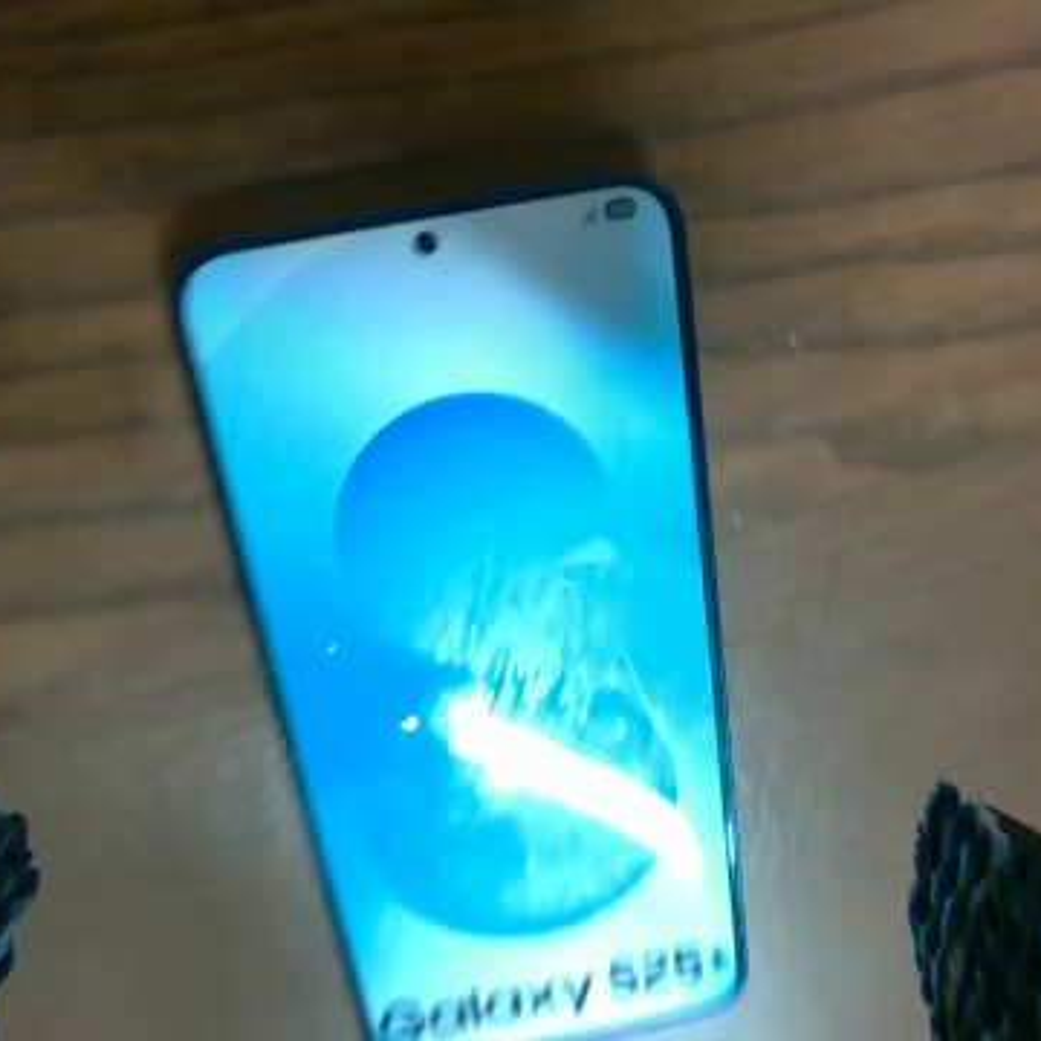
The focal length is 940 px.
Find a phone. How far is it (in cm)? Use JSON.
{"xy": [443, 351], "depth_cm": 13.7}
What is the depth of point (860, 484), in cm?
16.2
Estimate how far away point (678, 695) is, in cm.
16.1
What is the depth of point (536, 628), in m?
0.153
